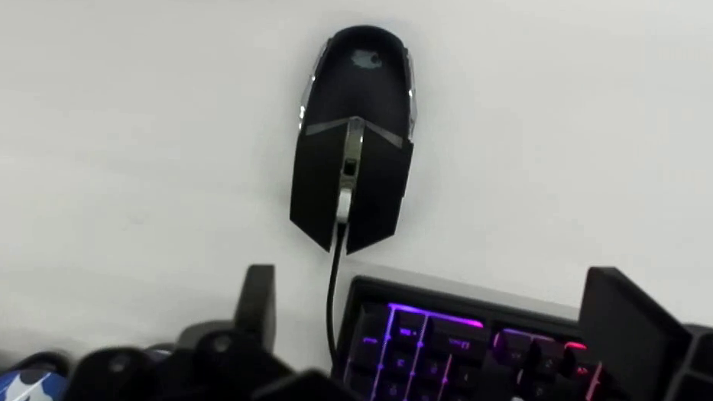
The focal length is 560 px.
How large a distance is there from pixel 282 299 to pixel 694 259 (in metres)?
0.25

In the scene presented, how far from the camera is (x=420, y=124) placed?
32.4 cm

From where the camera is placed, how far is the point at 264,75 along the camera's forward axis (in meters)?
0.32

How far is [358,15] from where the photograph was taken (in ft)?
1.02

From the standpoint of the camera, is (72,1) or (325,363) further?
(325,363)

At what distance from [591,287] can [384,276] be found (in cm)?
19.3

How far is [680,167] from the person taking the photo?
1.076 ft

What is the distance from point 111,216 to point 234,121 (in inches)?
3.87

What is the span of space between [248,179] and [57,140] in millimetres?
117

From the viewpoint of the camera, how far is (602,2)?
309mm

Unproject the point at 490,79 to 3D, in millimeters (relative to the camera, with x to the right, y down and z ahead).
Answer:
(74, -67, 318)

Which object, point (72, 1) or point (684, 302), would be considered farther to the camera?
point (684, 302)

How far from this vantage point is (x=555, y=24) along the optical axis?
1.022 ft

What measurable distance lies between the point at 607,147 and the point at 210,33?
23.2 centimetres

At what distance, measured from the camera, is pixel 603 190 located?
1.086ft

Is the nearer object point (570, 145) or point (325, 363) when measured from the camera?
point (570, 145)

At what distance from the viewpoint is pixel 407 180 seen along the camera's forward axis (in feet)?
1.08

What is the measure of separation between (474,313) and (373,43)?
161 millimetres

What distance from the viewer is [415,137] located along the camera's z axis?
325 millimetres

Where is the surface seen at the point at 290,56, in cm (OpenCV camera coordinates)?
(-3.7, -8.0, 31.6)

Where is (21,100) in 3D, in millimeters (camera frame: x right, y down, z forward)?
(-198, -59, 324)
